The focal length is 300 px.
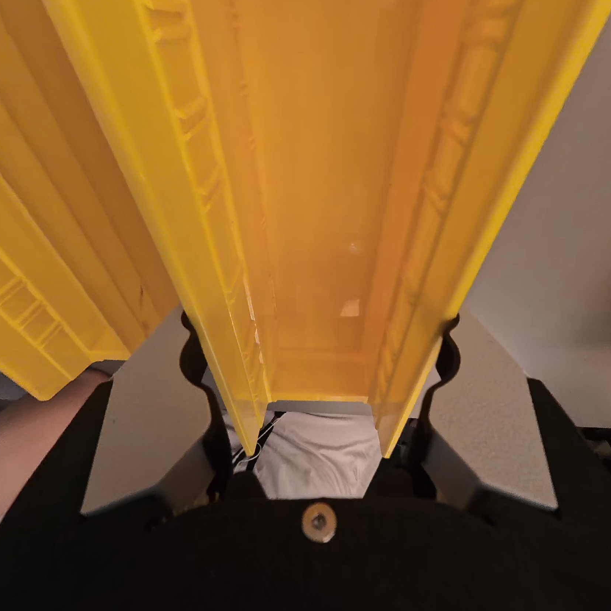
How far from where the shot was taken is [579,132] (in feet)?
0.59

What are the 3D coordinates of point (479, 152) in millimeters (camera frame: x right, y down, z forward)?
(51, -44, 84)

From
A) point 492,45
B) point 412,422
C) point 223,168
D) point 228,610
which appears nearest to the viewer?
point 228,610

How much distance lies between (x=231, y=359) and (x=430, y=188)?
11.3cm

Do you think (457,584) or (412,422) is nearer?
(457,584)

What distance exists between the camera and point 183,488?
6.5 cm

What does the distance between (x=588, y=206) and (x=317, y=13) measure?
0.740 feet

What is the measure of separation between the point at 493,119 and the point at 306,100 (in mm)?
105

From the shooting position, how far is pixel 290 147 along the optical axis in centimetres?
16.9

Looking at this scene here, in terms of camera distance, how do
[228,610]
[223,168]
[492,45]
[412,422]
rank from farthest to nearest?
[412,422]
[223,168]
[492,45]
[228,610]

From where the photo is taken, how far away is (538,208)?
21.5 centimetres

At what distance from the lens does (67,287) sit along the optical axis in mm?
271

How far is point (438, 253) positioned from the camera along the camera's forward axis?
0.11 m

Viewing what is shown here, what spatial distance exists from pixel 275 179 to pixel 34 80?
109 mm

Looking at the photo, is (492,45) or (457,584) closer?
(457,584)

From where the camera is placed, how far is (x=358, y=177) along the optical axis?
176 millimetres

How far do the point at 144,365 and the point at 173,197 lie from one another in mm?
50

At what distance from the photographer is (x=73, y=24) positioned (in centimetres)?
6.1

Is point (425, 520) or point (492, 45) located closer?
point (425, 520)

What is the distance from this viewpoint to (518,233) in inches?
9.04

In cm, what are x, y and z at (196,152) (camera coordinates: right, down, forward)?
(-3.5, -5.0, 10.1)

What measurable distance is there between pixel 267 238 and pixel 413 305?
113 millimetres

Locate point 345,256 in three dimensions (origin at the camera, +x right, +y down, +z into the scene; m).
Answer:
(0.030, -0.034, 0.210)
